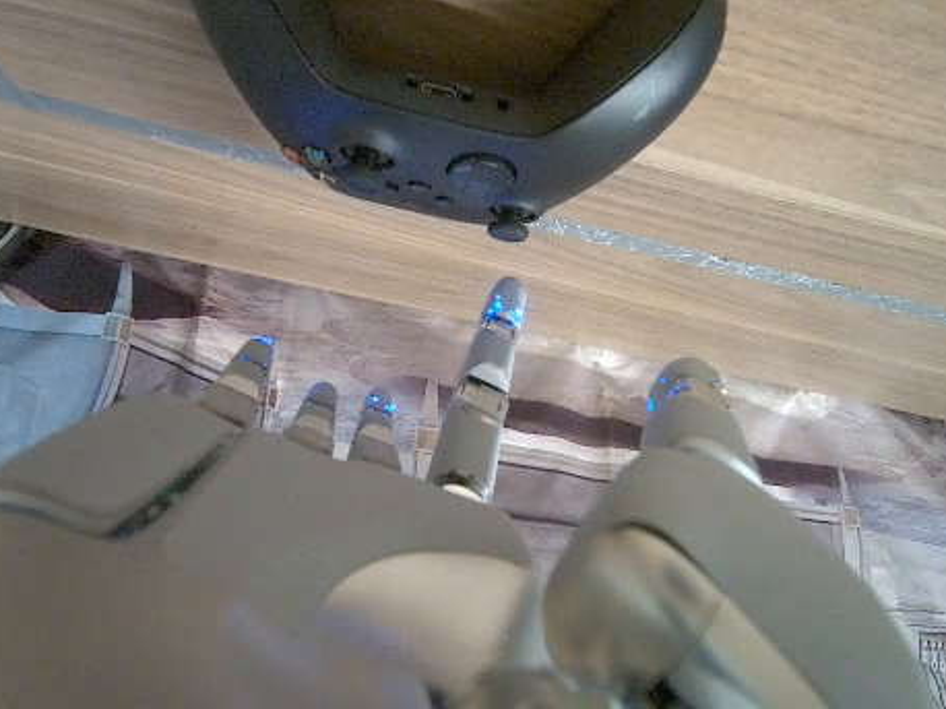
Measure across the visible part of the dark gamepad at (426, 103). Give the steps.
Real size ≈ 13.4 cm
Edges: (248, 103), (686, 103)
Size in the image = 686 - 248 = 438 px
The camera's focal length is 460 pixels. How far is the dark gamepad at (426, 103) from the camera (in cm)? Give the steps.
Distance from the camera = focal length · real size / size in the image = 460 · 13.4 / 438 = 14.1 cm
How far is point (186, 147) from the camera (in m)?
0.28
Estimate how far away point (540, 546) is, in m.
0.46
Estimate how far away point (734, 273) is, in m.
0.31
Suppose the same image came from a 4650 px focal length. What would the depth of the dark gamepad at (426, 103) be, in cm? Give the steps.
Distance from the camera = focal length · real size / size in the image = 4650 · 13.4 / 438 = 142.3 cm
